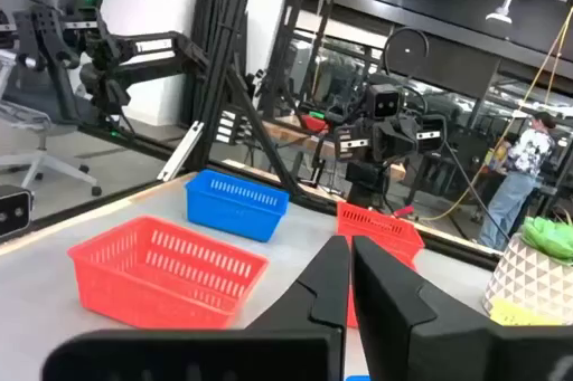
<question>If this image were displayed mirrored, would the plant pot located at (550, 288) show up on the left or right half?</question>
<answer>Left.</answer>
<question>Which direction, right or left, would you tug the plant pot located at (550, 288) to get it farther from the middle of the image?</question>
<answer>Right.</answer>
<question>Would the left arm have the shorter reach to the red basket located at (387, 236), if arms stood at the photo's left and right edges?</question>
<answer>No.</answer>
